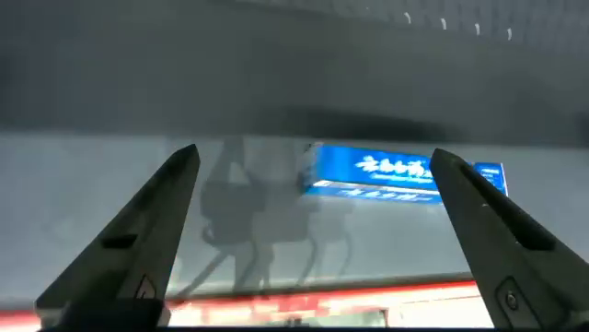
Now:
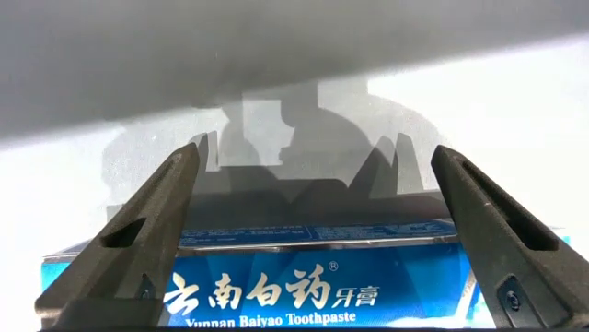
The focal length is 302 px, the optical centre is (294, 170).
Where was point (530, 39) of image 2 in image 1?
[470, 150]
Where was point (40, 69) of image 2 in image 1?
[261, 120]
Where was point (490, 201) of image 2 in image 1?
on the gripper
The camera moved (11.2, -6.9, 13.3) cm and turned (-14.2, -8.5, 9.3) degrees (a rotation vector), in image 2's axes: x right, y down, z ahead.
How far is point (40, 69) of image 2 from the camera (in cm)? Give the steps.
In image 1: (261, 120)
Lens distortion: small
With the camera's turn undone = (261, 120) rotated by (14.2, 8.5, -9.3) degrees = (291, 42)
Shift in x = 291 - 40 = 251 px
Pixels from centre = 291 - 294 = -3 px
Depth = (focal length * move right - pixels from centre * move ahead) / shift = (302 * 11.2 - (-3) * 13.3) / 251 = (3382.4 - (-39.9)) / 251 = 3422.3 / 251 = 13.6 cm
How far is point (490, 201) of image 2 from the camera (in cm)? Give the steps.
In image 1: it moves with the camera, so can't triangulate
Estimated depth: about 9.3 cm
